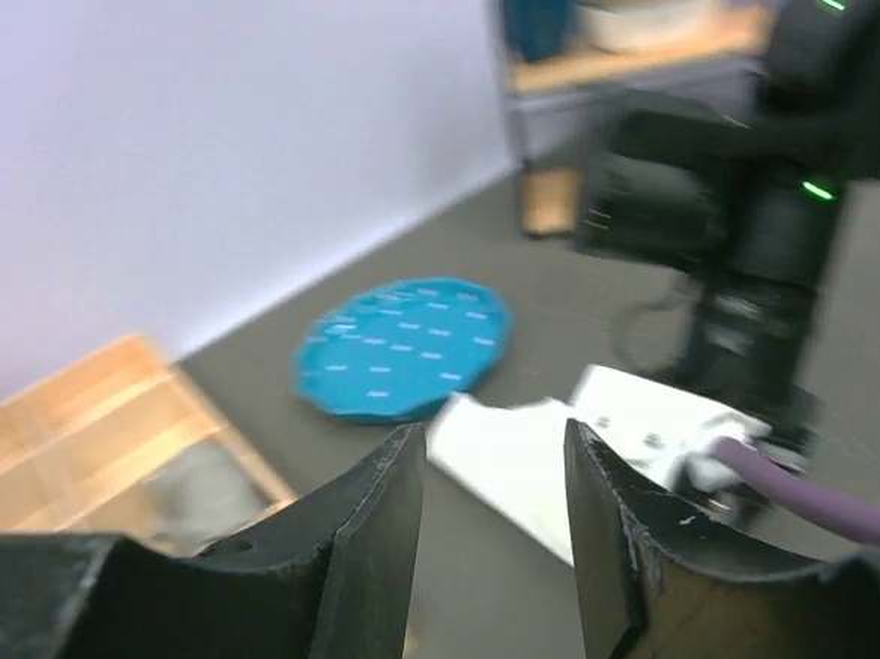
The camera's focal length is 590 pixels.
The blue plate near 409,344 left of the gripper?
yes
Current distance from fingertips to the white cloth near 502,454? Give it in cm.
28.6 centimeters.
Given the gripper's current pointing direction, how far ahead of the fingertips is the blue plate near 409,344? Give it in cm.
It's 28.3 centimeters.
